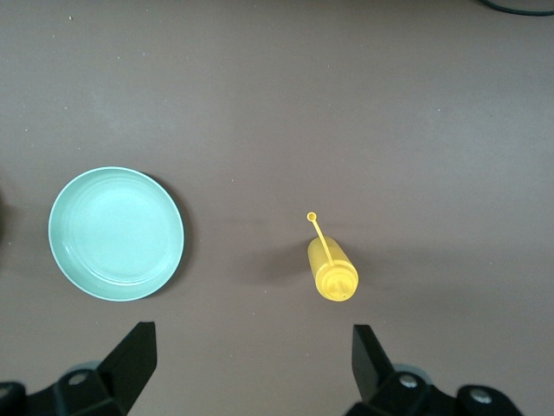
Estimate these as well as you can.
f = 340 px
Q1. Along the gripper's pointing direction, how far is the fingertip plane from the mint green plate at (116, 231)?
A) 343 millimetres B) 236 millimetres
A1. A

Q2. Robot, how far are your fingertips from the yellow squeeze bottle?
A) 394 millimetres B) 210 millimetres
A2. B

Q3. Should you shift left or right to be lined up with the mint green plate?
A) left B) right
A3. A

